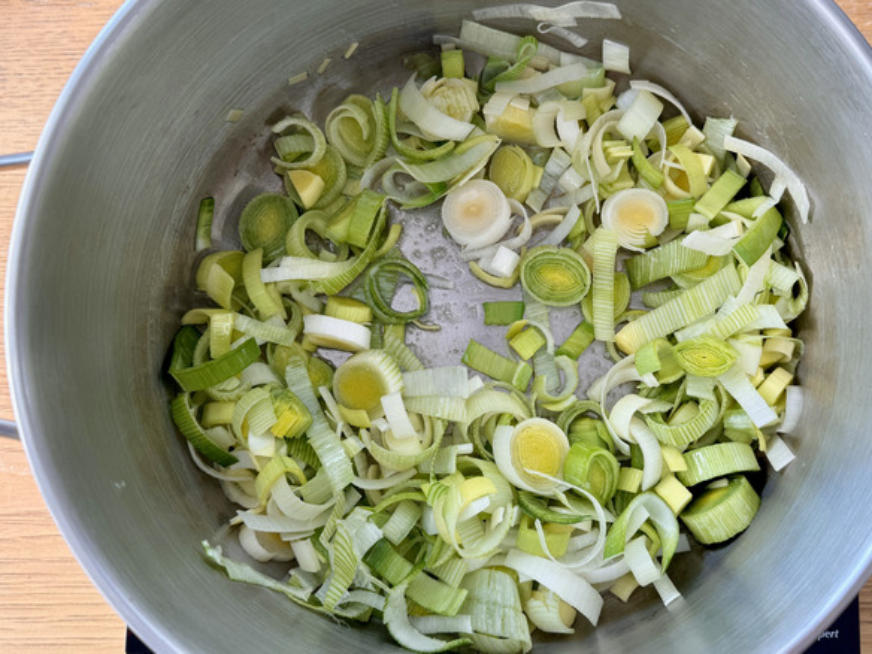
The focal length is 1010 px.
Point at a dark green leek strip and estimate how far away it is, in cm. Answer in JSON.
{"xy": [417, 584], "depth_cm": 34.6}
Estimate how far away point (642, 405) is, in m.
0.360
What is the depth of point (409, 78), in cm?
38.2
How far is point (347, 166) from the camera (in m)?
0.381
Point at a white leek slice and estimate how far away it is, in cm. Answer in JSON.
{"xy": [502, 45], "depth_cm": 36.9}
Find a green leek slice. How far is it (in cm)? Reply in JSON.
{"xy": [680, 311], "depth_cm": 36.6}
